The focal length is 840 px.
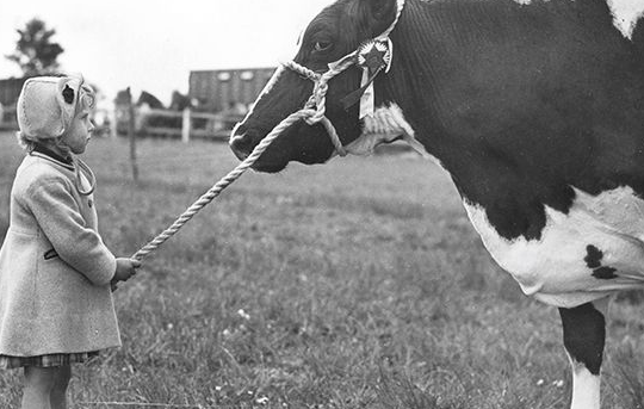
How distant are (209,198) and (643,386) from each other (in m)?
2.07

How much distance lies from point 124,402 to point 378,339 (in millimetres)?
1645

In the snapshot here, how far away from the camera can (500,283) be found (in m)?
6.13

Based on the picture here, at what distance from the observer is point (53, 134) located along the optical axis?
9.34ft

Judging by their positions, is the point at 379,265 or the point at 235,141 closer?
the point at 235,141

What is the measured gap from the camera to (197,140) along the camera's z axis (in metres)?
20.8

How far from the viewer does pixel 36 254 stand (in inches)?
113

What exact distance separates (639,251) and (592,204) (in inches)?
9.0

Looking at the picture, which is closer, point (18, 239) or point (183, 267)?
point (18, 239)

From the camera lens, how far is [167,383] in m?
3.79

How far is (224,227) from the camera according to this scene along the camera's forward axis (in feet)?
26.9

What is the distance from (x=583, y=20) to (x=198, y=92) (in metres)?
12.2

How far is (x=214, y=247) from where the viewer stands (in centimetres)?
698

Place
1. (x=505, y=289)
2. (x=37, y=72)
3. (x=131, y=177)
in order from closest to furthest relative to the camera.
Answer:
(x=505, y=289)
(x=131, y=177)
(x=37, y=72)

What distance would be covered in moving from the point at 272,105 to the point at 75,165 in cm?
73

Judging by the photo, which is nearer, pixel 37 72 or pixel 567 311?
pixel 567 311

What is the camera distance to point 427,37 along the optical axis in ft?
9.98

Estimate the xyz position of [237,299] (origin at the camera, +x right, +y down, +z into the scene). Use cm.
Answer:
(-53, 60, 529)

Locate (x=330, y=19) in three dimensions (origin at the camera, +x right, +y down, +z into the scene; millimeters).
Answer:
(32, -666, 3023)

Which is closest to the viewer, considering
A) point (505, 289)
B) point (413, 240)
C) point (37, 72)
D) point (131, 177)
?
point (505, 289)

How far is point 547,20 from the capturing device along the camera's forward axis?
115 inches

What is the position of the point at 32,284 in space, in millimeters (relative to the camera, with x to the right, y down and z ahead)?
(-971, 268, 2852)

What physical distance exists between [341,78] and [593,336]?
1.38 m
